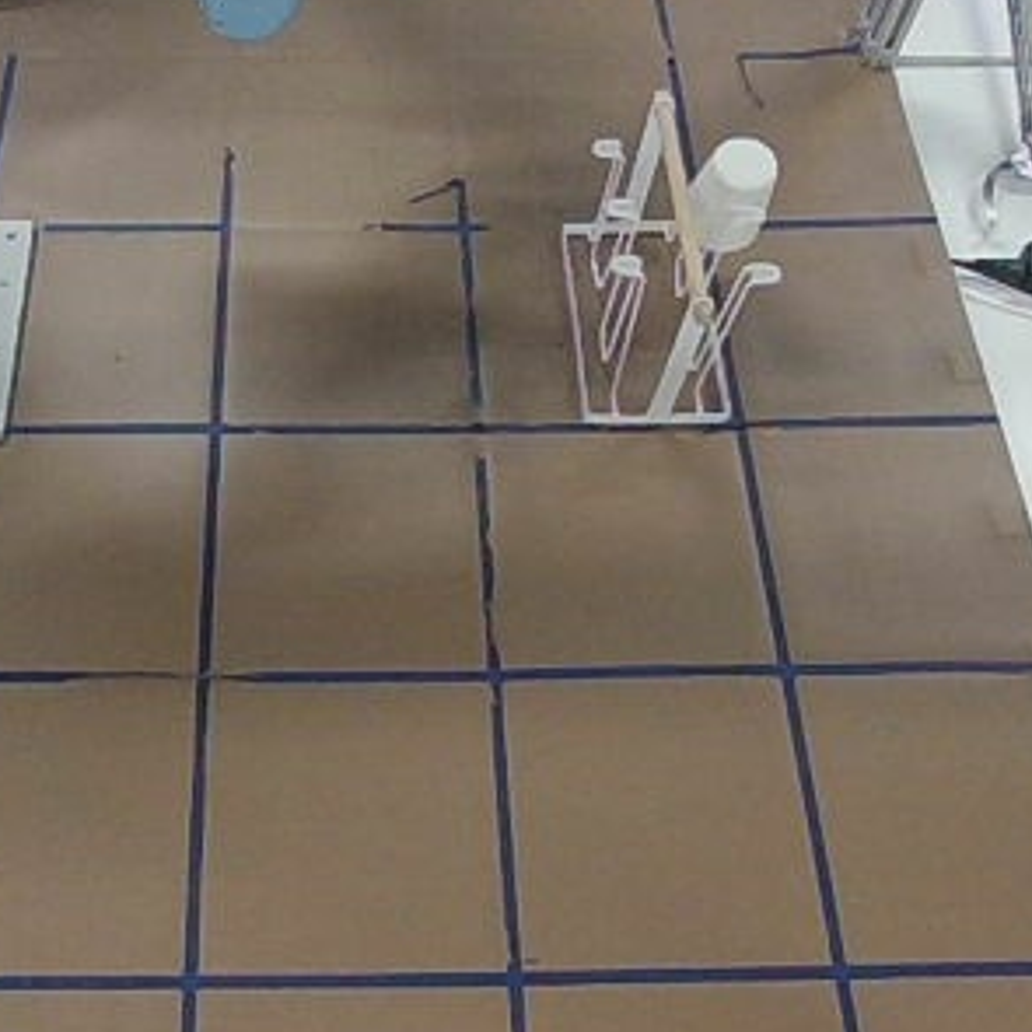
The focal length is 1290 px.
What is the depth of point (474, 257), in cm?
127.6
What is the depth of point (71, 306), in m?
1.255
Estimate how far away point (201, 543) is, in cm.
112.2
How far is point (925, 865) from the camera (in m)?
0.980
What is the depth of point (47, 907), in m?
0.975
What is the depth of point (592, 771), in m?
1.021
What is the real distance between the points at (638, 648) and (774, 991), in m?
0.277
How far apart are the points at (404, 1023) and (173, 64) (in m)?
1.006
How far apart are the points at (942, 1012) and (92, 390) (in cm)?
86.0
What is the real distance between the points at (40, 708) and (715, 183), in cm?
73.4
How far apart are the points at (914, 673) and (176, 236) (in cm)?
79.0
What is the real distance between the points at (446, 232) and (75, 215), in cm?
37.5
